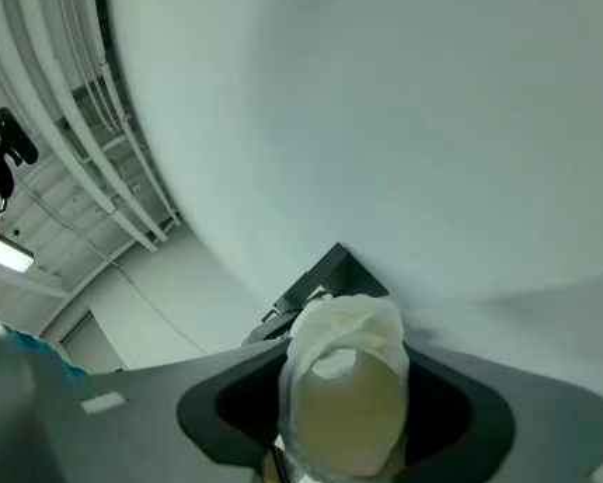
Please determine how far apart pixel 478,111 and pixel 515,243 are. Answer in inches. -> Approximately 3.5 in
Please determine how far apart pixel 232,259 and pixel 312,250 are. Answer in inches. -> Approximately 36.8 in
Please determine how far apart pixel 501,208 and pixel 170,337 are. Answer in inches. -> Approximately 107.8 in
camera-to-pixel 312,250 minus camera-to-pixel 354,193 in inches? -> Approximately 5.8 in
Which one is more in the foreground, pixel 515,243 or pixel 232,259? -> Pixel 515,243
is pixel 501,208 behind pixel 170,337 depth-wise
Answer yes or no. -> No
